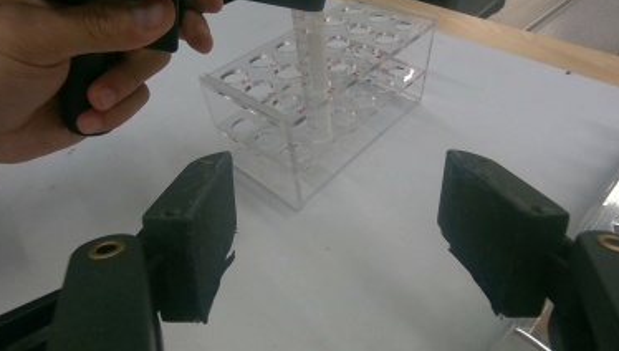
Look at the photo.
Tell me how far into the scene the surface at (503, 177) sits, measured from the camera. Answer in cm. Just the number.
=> 8.3
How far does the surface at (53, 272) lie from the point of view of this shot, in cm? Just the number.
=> 22.0
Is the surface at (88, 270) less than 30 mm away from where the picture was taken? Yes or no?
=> No.
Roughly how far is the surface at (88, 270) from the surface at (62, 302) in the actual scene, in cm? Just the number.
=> 0.7
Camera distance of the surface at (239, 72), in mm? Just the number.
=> 235
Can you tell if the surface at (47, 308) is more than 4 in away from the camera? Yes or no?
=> No.
